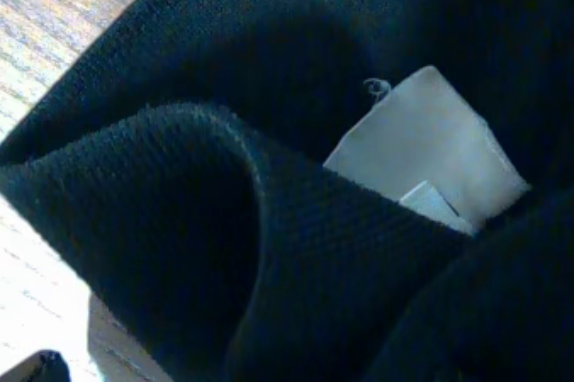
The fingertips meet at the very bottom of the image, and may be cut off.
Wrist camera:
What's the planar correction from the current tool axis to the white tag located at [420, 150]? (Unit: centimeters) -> It's 3.0 cm to the right and 3.8 cm up in the gripper's frame.
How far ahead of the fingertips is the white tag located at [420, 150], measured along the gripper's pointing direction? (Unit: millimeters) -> Around 13 mm forward.
